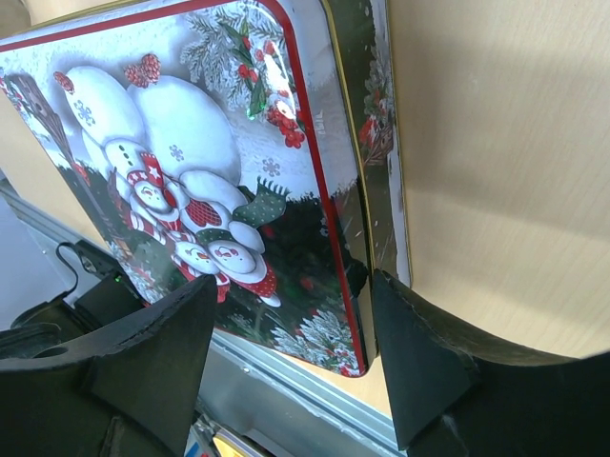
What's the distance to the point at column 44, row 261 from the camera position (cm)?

It's roughly 67.9 cm from the lens.

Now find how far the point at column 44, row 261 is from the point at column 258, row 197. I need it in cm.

Somewhere around 72.0 cm.

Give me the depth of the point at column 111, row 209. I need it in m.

The point at column 111, row 209 sits about 0.195 m away.

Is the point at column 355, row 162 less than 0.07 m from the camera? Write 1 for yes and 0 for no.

0

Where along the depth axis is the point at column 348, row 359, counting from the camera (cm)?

The camera is 17.2 cm from the point at column 348, row 359.

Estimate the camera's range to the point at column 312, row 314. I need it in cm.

I'd say 16.4 cm.

